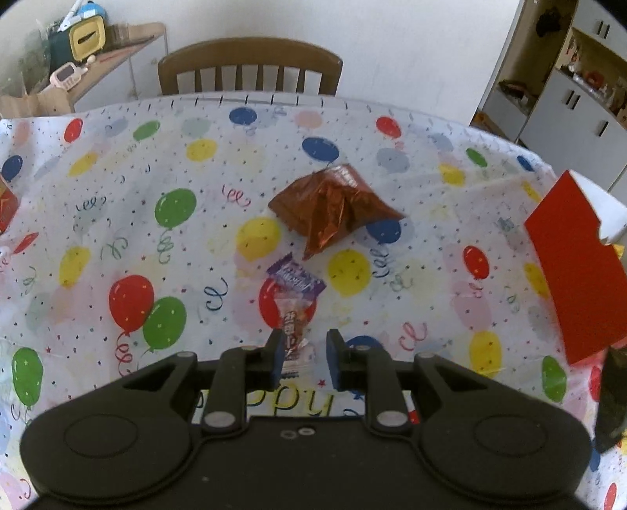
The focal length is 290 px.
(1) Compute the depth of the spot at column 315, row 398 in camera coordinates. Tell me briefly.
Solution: About 18.3 cm from the camera.
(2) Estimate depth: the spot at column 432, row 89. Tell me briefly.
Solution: Depth: 95.6 cm.
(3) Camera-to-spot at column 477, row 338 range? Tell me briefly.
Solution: Maybe 21.9 cm.
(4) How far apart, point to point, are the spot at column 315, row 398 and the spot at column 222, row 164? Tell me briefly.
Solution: Just about 25.3 cm.
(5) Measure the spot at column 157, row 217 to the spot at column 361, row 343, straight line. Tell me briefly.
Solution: 21.5 cm
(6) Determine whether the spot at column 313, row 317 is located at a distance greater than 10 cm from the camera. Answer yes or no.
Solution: Yes.
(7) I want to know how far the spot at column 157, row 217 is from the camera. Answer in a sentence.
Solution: Its depth is about 25.1 cm.
